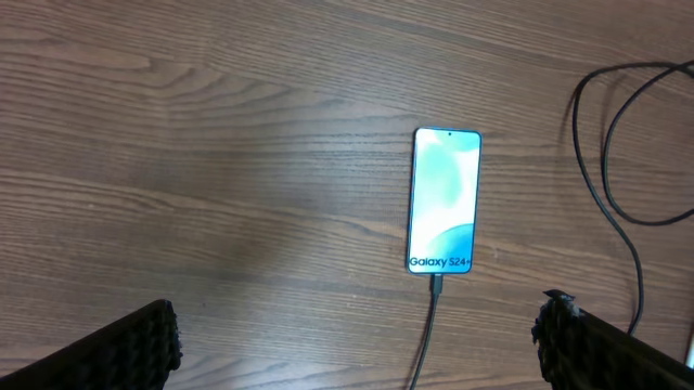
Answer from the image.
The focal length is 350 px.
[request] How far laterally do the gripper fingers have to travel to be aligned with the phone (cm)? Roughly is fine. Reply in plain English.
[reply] I'd say 11 cm to the right.
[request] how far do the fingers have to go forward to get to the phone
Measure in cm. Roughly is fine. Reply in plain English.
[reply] About 27 cm.
